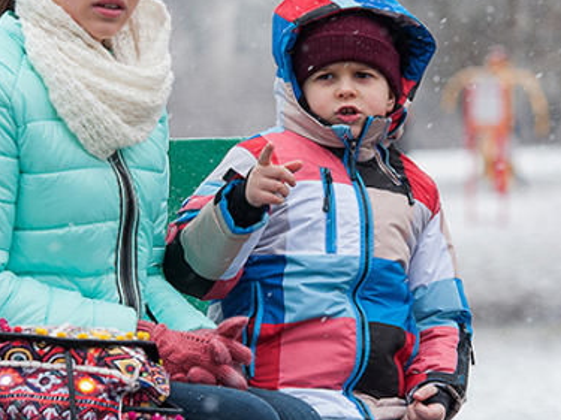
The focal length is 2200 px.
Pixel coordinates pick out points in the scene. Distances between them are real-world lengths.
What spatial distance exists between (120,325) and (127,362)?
465 mm

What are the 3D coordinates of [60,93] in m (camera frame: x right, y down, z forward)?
(-0.42, -0.22, 4.22)

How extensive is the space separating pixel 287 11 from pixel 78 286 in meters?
1.16

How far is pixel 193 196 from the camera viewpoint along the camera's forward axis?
4.84m

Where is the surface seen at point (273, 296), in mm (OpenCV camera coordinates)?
(-16, 182, 4618)

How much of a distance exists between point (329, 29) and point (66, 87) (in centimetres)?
101

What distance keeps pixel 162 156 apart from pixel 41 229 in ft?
1.97

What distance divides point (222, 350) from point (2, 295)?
45 cm

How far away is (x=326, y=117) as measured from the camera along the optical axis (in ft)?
16.3

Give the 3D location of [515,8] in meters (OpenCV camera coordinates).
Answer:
(2.63, -2.26, 24.49)

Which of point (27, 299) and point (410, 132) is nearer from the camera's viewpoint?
point (27, 299)

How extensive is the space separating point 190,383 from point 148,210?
1.88 ft

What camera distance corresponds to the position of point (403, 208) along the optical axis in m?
4.88

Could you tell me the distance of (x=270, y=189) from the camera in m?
4.19

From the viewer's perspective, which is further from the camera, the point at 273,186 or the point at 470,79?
the point at 470,79

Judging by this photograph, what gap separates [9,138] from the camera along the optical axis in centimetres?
410

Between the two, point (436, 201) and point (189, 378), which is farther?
point (436, 201)

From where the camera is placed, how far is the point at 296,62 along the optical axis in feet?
16.9

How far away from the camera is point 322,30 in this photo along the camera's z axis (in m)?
5.07

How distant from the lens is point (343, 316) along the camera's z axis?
15.0 feet

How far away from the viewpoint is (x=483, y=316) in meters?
16.0

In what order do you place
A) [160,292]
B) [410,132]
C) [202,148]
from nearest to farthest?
1. [160,292]
2. [202,148]
3. [410,132]

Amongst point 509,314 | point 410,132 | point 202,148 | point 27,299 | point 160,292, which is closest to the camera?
point 27,299
